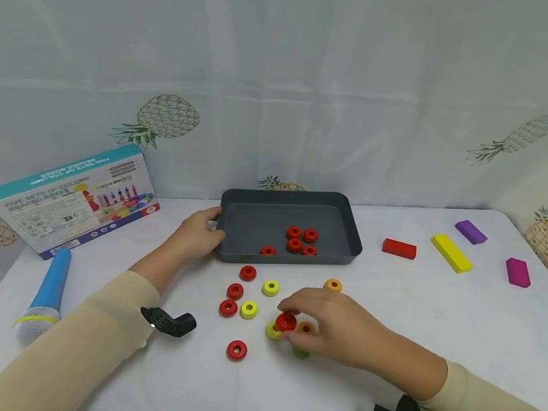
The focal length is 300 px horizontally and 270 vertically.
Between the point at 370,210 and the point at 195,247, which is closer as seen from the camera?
the point at 195,247

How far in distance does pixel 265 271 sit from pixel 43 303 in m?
0.34

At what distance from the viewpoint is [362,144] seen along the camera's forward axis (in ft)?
1.75

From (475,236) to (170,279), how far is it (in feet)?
1.97

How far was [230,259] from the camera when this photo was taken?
1.826 ft

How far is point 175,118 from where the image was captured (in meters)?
0.49

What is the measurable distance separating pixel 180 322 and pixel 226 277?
14.4 cm

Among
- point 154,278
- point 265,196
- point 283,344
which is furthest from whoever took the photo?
point 265,196

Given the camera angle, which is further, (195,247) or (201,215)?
(201,215)

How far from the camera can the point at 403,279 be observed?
55.2 cm

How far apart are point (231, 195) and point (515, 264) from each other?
591 mm

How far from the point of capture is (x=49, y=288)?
1.535 ft

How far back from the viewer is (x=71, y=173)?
46.4cm

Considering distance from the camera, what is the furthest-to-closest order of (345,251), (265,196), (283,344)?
(265,196) > (345,251) > (283,344)

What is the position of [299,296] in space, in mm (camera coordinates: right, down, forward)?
(33, 127, 373)

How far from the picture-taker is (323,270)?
550mm

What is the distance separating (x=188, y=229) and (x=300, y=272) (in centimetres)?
21.7

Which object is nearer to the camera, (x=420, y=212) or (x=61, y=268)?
(x=61, y=268)

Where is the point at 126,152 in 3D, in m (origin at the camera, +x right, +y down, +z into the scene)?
(-0.249, -0.099, 0.517)

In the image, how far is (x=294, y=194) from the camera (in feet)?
2.23

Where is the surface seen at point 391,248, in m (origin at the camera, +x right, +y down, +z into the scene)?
(0.235, 0.095, 0.598)

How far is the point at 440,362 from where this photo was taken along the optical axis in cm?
32.2

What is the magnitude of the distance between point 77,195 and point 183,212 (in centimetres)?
19.9
